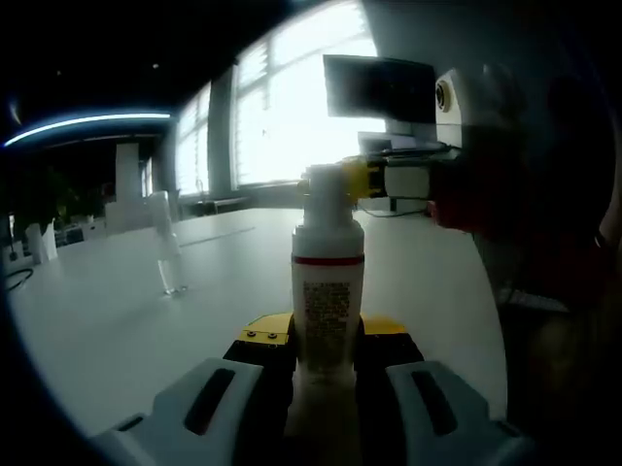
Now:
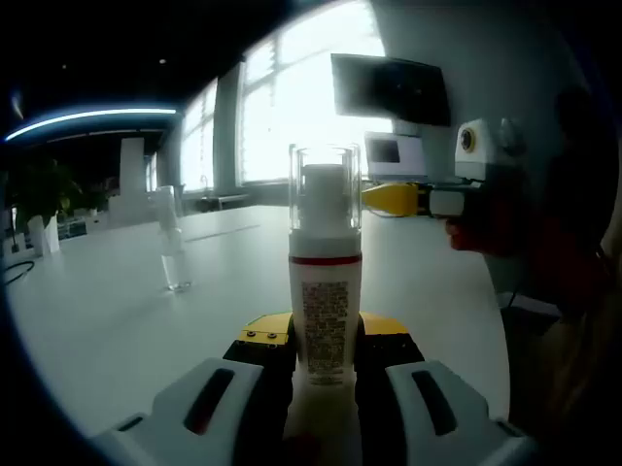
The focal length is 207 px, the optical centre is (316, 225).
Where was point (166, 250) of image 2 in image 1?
[163, 255]
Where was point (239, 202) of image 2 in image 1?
[235, 205]
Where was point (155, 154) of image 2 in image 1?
[150, 159]
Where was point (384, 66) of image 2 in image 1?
[376, 66]
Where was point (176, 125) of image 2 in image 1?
[170, 130]
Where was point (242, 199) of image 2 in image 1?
[238, 202]
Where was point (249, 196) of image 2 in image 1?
[244, 199]
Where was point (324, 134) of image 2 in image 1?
[318, 135]
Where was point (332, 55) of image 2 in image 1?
[325, 56]
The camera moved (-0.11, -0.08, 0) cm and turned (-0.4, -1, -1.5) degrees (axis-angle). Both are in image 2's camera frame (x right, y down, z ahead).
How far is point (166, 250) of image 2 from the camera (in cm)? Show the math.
Same point in image 1: (163, 255)
Lens distortion: too large to triangulate
Depth ≈ 18.8 cm
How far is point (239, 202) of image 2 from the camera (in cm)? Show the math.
Same point in image 1: (235, 205)
Lens distortion: small
Corrected for the turn = (235, 205) rotated by (0.4, 1, 1.5) degrees = (240, 202)
Parallax in x = 240 - 239 = 1 px, too small to triangulate
Depth ≈ 180.7 cm
